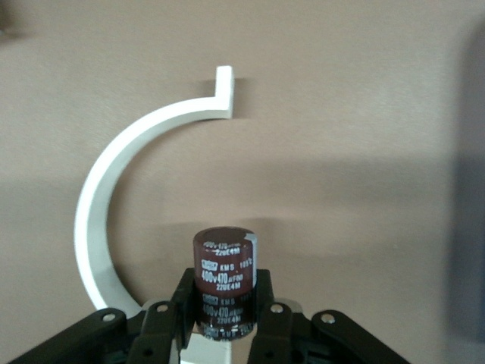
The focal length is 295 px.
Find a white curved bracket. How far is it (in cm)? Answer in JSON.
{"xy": [99, 186], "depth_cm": 16.9}
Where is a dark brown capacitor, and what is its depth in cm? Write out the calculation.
Location: (223, 265)
Edge pixels: (224, 227), (224, 340)
Apparent size = 340 - 227 = 113 px
Physical size: about 5.2 cm
Depth = focal length * physical size / apparent size = 295 * 5.2 / 113 = 13.6 cm
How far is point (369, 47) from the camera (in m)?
0.18
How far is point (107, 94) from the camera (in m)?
0.19
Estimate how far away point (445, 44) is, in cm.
18.3
